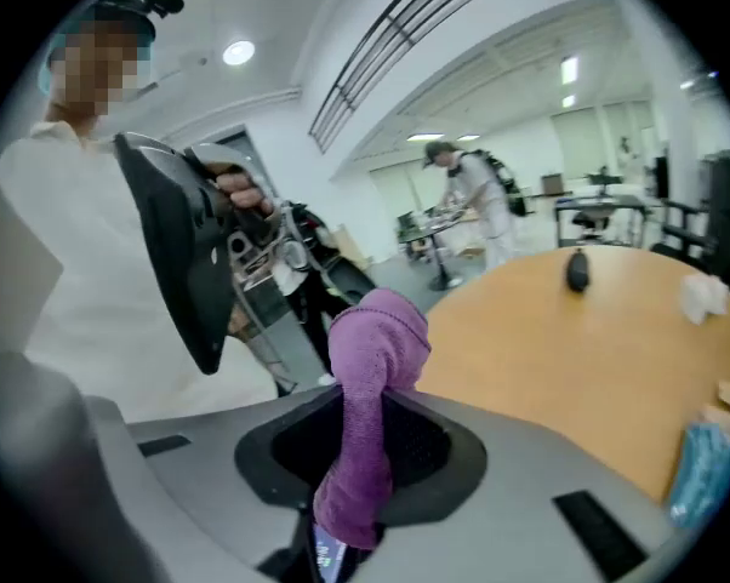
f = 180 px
<question>In this picture, how far from the camera is the spot at [368, 257] in meters?</question>
<answer>4.64 meters.</answer>
<question>Find the depth of the spot at [368, 182]. (Unit: meters)</question>
<answer>4.40 meters.</answer>
<question>What depth would a depth sensor at the camera report for the spot at [256, 148] in meters?</question>
<answer>3.15 meters.</answer>
<question>Next, the distance between the spot at [368, 182] and the spot at [256, 148]. (Unit: meters)</question>
<answer>2.82 meters.</answer>
<question>Please give distance of the spot at [368, 257] from the spot at [260, 148]. (Unit: meters)</question>
<answer>3.67 meters.</answer>
<question>How far is the spot at [391, 240] from the spot at [514, 399] in meters?</question>
<answer>4.98 meters.</answer>
<question>What depth does the camera see the spot at [391, 240] at in meters?</question>
<answer>4.91 meters.</answer>
<question>Let me know the depth of the spot at [260, 148]. (Unit: meters)</question>
<answer>3.16 meters.</answer>
